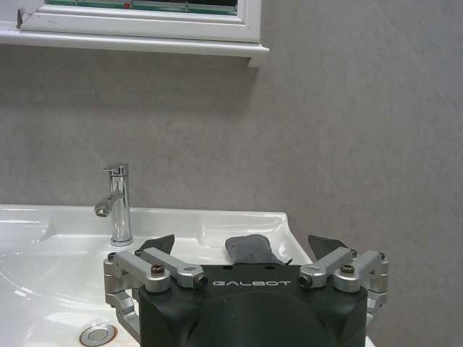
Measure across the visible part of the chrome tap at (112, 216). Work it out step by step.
Actual size ≈ 19.0 cm
Opposite edges: (109, 165), (114, 245)
Size in the image = √((114 − 109)² + (245 − 165)²) = 80 px
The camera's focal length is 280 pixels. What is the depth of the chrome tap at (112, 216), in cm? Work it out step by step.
Distance from the camera = focal length × actual size ÷ size in the image = 280 × 19.0 ÷ 80 = 66.5 cm
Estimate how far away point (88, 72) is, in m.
0.672
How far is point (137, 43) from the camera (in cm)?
56.1
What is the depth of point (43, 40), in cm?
55.6
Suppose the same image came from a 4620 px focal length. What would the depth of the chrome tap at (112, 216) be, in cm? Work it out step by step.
Distance from the camera = focal length × actual size ÷ size in the image = 4620 × 19.0 ÷ 80 = 1097.2 cm
